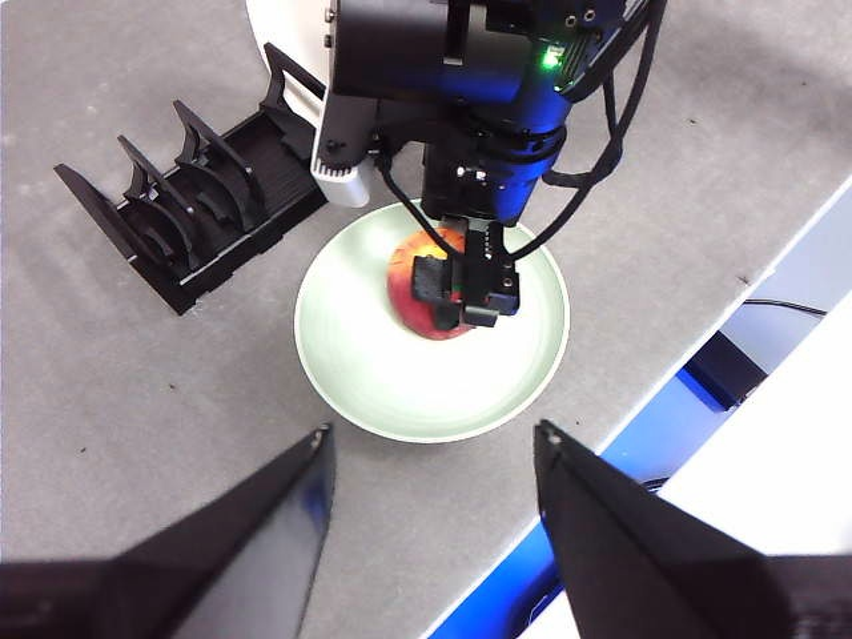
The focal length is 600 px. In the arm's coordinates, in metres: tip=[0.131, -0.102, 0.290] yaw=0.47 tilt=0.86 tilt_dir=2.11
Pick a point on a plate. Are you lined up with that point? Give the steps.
Plate: pixel (401, 386)
Spot straight below the gripper: (476, 593)
Offset right in the image: about -0.048 m
Offset up in the image: about 0.137 m
Image right, in the arm's axes = (cos(yaw), sin(yaw)) = (cos(0.47), sin(0.47)) = (0.892, 0.453)
Image up, in the arm's axes = (-sin(yaw), cos(yaw)) = (-0.453, 0.892)
Move = offset right * image right + offset up * image up = -0.048 * (0.892, 0.453) + 0.137 * (-0.453, 0.892) = (-0.105, 0.100) m
New position = tip + move = (0.131, -0.102) + (-0.105, 0.100) = (0.026, -0.002) m
Length of the move = sqrt((-0.105)^2 + 0.100^2) = 0.145 m
Lined up (within 0.02 m)? 0.145 >= 0.02, so no
